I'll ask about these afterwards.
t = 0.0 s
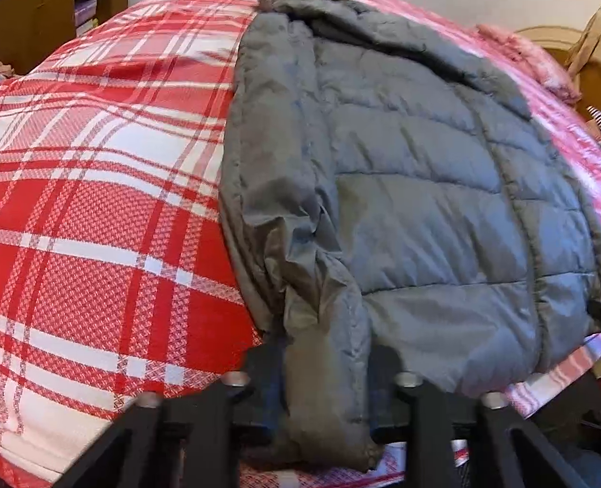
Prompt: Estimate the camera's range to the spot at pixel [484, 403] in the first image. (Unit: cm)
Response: Roughly 6.0 cm

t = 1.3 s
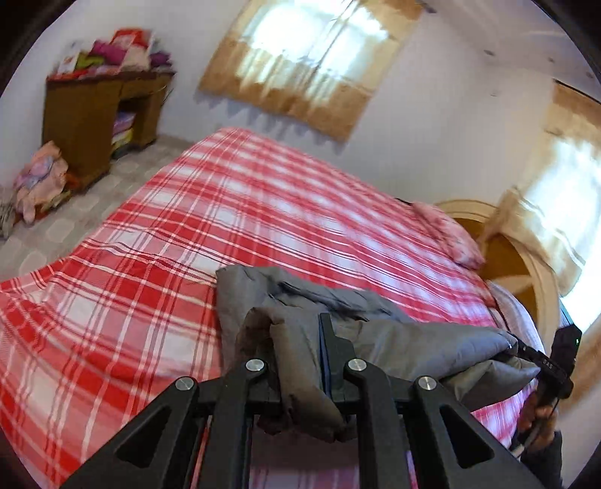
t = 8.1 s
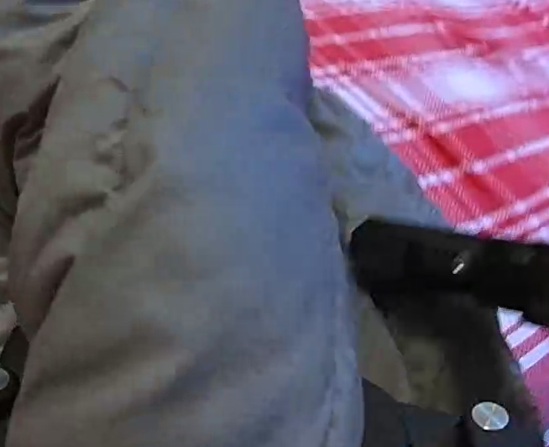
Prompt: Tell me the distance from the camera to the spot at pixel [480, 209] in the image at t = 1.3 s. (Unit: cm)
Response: Roughly 142.2 cm

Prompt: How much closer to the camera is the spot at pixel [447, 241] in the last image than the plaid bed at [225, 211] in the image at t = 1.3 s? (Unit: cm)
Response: 36.5 cm

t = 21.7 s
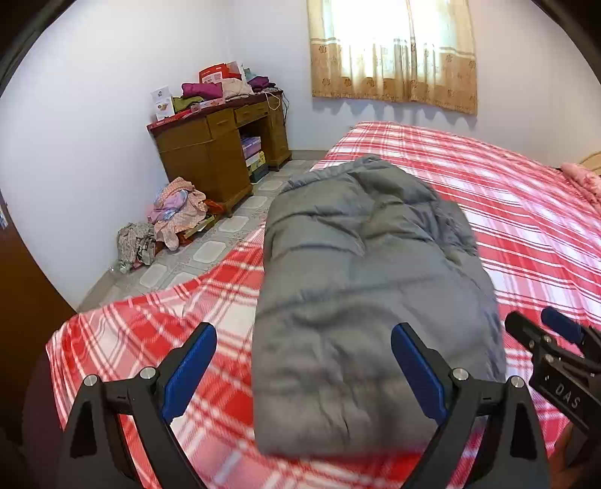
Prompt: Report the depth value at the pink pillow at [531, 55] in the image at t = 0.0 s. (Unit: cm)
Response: Roughly 83.0 cm

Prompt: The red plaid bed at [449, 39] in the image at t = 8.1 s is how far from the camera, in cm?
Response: Roughly 45.6 cm

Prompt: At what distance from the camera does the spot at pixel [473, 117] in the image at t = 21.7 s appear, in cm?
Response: Roughly 134.0 cm

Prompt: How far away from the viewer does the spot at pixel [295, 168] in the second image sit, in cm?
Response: Roughly 97.6 cm

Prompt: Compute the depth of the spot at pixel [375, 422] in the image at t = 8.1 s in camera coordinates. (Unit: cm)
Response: Roughly 7.7 cm

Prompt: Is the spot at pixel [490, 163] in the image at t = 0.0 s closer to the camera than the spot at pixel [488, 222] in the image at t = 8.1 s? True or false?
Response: True

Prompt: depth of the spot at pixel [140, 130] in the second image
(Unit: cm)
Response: Roughly 136.9 cm

